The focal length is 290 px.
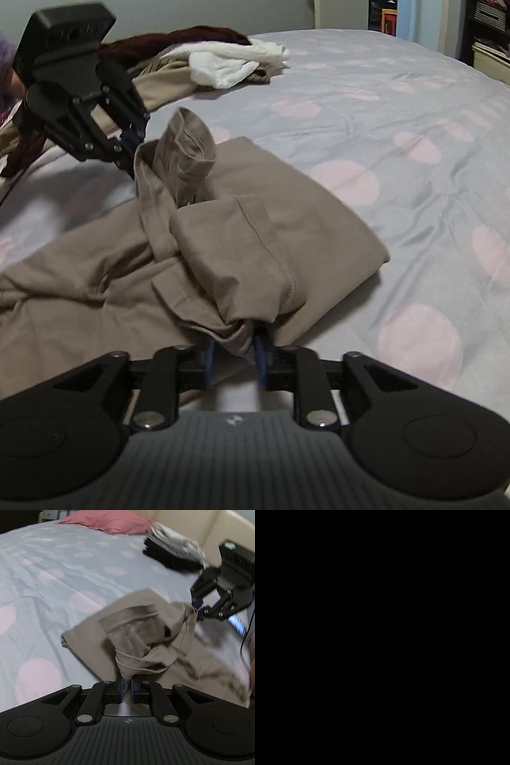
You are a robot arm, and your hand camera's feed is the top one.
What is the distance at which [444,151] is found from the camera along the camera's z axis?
1.100ft

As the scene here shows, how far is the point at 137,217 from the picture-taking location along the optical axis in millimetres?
229

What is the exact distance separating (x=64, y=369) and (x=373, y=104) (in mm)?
537

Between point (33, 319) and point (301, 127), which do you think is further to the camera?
point (301, 127)

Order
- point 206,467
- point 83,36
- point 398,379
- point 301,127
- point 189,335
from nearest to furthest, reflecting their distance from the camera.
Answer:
point 206,467, point 398,379, point 189,335, point 83,36, point 301,127

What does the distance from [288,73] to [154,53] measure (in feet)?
0.868

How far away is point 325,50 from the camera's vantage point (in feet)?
2.218

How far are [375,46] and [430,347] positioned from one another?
1.052 metres

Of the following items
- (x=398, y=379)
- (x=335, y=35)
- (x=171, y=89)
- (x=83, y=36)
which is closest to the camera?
(x=398, y=379)

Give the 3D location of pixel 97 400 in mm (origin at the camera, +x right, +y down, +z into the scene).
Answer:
(-35, 33, 54)

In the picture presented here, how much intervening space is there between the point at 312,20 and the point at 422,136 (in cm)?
195.9

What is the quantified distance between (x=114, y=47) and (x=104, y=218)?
40.0 cm

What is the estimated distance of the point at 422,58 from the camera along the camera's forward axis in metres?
0.744

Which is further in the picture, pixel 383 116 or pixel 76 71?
pixel 383 116

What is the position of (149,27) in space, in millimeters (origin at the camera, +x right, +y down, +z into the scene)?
(-560, -1268, 1194)

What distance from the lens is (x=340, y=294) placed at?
0.163 meters

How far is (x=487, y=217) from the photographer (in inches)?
10.08

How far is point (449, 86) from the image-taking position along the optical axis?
54.6 centimetres

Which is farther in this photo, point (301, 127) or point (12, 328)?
point (301, 127)

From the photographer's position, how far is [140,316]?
168mm

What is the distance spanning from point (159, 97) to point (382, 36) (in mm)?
1203

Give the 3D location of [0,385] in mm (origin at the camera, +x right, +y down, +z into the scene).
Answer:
(-218, 112, 163)
